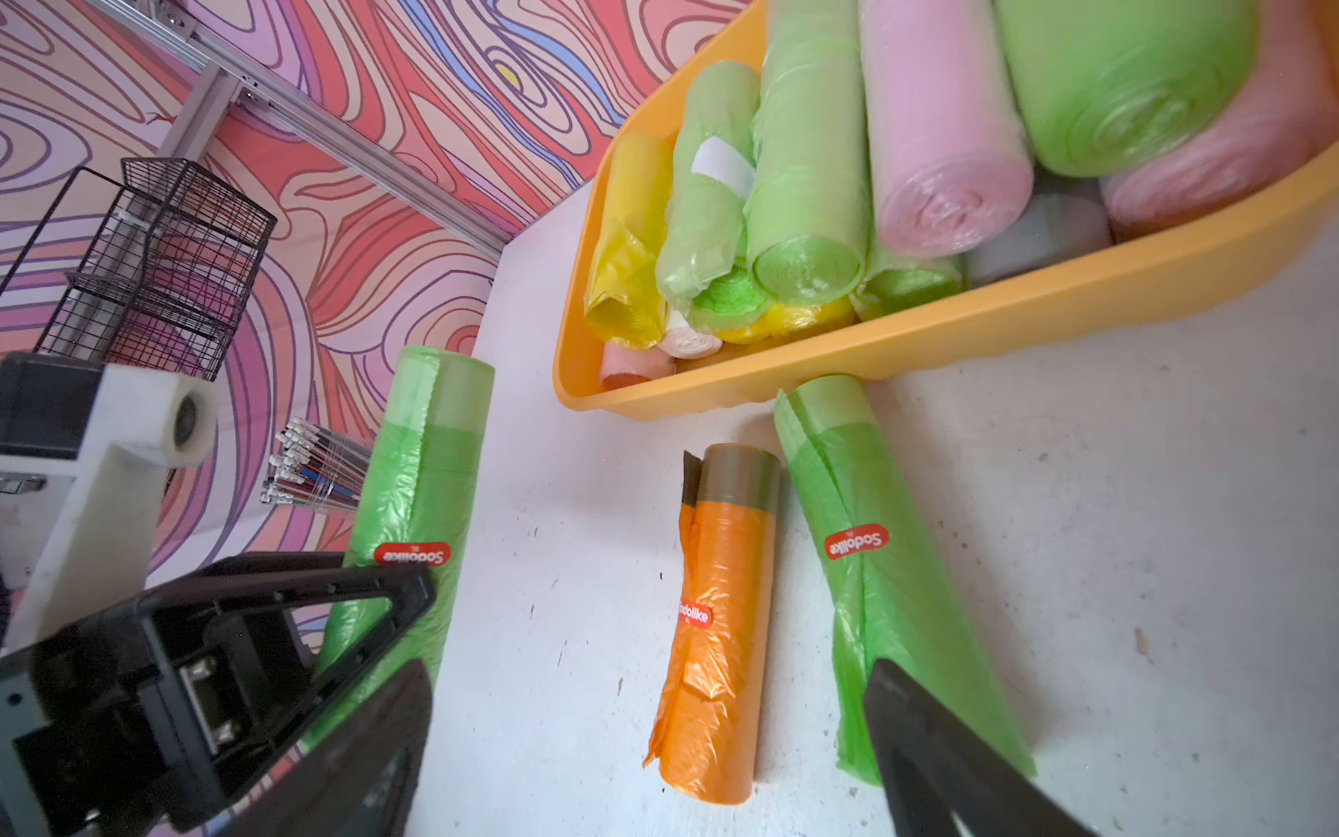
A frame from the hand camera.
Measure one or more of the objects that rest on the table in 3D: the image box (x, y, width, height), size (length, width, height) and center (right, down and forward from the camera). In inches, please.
1. orange plastic bag roll: [643, 444, 139, 361]; [5.7, 1.6, 1.7]; [1.2, 3.5, 9.5] in

